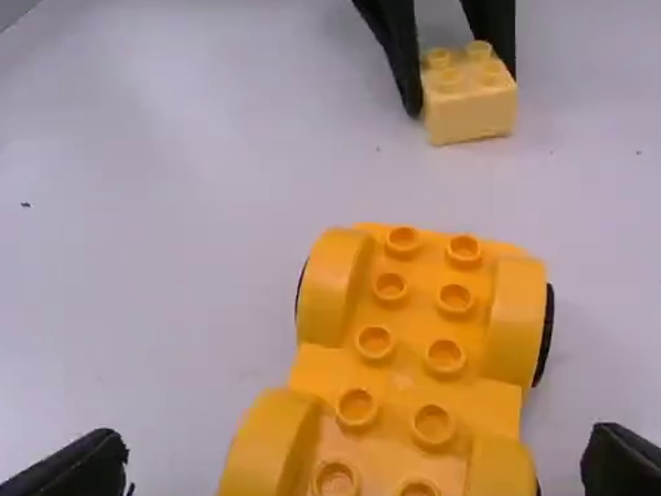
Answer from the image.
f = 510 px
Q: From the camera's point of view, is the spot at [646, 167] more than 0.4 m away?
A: No
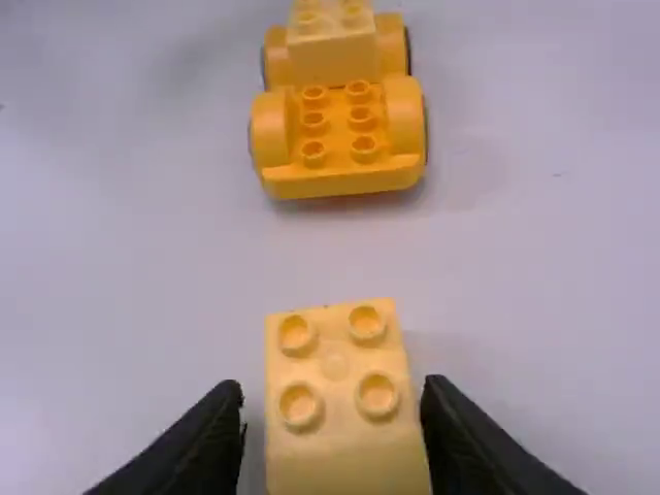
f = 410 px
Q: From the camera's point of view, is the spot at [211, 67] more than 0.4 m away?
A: No
